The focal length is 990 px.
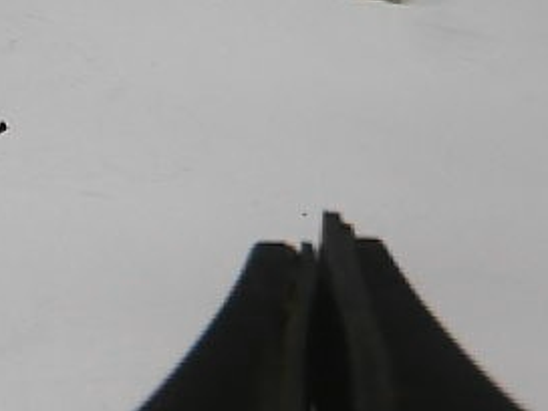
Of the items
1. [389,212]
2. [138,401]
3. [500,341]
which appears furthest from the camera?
[389,212]

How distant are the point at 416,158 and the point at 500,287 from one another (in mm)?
75

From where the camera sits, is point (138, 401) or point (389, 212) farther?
point (389, 212)

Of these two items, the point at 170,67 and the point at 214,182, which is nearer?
the point at 214,182

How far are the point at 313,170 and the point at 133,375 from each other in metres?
0.12

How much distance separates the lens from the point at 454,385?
0.290 feet

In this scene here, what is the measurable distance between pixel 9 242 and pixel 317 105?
0.502 feet

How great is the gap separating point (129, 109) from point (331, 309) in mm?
356

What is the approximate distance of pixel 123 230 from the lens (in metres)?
0.41

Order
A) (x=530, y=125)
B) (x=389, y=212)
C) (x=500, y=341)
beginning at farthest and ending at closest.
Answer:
1. (x=530, y=125)
2. (x=389, y=212)
3. (x=500, y=341)

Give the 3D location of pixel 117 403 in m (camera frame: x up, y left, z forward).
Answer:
(-0.069, 0.055, 0.365)

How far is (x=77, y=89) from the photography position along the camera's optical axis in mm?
464

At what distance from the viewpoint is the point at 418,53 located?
496 mm

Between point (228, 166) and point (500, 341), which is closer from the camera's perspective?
point (500, 341)

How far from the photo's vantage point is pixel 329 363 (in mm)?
117

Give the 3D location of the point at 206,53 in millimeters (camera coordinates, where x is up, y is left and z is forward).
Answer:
(75, 34, 487)

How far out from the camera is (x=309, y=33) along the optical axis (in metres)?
0.50

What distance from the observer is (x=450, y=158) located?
45.0 cm

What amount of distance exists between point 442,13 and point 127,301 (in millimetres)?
237

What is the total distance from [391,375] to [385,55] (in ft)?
1.36

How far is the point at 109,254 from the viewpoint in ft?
1.33

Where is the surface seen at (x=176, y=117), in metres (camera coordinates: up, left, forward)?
(0.040, 0.045, 0.457)

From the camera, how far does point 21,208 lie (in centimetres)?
41.8
